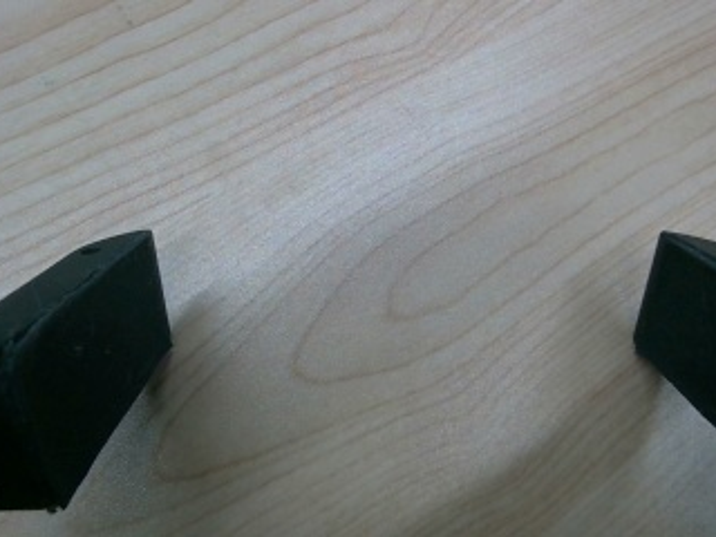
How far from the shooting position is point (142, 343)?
0.08m

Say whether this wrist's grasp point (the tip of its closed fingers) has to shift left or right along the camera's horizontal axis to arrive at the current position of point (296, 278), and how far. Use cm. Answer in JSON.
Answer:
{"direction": "left", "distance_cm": 2.6}

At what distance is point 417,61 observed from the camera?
12.0cm

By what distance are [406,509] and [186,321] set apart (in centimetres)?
5.4

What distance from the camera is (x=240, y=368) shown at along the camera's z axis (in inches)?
3.66

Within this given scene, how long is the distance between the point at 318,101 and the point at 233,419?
2.91 inches

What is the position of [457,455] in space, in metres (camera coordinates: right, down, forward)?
(0.018, 0.034, 0.087)

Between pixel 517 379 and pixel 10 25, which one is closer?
pixel 517 379

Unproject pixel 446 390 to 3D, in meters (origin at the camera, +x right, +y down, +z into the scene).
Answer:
(0.017, 0.023, 0.091)

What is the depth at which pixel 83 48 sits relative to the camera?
12.2 centimetres

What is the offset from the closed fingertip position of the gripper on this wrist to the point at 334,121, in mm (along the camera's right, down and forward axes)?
(-19, -41, 2)

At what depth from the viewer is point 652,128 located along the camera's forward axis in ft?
0.37

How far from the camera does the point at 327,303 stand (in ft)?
0.32

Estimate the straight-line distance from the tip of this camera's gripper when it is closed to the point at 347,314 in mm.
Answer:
22

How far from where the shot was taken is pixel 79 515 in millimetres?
84

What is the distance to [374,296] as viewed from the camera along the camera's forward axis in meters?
0.10

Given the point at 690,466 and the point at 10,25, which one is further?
the point at 10,25

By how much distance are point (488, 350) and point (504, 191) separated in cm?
3.6

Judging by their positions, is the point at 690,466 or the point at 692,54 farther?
the point at 692,54

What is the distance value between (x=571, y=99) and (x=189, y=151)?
0.09 meters

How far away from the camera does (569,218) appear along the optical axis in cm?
10.4

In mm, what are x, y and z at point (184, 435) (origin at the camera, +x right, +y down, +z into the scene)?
(-31, 30, 89)

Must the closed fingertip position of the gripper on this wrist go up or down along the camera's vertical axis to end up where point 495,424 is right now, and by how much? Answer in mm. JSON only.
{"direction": "down", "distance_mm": 22}

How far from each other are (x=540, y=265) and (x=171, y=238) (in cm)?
7.8

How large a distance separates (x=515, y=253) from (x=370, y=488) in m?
0.06
